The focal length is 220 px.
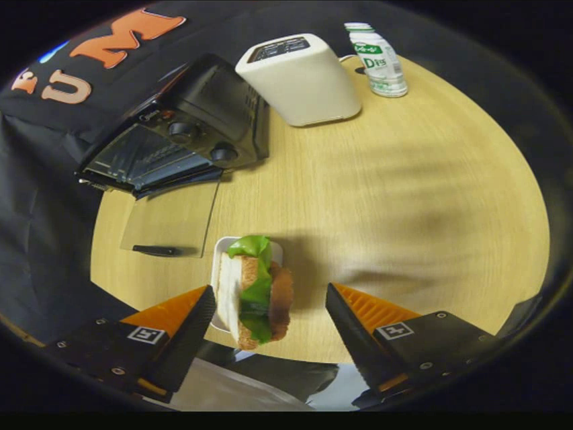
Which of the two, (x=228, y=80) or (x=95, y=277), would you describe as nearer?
(x=228, y=80)

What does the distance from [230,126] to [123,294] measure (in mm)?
482

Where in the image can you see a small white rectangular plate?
[219, 250]

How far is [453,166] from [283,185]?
0.231 m

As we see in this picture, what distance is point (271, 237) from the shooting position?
0.274 metres

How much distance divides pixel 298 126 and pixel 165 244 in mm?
334

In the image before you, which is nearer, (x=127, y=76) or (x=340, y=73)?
(x=340, y=73)

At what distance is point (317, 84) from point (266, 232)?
227mm

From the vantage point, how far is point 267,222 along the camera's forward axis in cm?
28.5

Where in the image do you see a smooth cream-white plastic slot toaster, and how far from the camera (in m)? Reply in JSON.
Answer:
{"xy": [300, 78], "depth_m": 0.214}

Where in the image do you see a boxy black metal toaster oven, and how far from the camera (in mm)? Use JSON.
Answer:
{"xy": [183, 133], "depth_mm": 204}

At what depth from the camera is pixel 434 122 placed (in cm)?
23.0

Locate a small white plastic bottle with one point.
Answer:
[379, 60]

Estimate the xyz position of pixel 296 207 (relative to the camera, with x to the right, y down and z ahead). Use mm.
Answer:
(13, -11, 275)

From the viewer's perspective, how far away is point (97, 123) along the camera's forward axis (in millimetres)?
672

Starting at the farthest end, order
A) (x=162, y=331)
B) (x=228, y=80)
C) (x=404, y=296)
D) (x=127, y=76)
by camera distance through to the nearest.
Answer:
(x=127, y=76) > (x=228, y=80) > (x=404, y=296) > (x=162, y=331)

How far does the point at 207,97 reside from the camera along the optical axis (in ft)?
0.712

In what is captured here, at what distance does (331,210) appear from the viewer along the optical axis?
25.4 centimetres

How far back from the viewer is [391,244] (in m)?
0.213

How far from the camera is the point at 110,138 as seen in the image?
20.6cm

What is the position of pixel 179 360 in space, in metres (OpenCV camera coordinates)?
(-0.046, 0.076, 0.069)
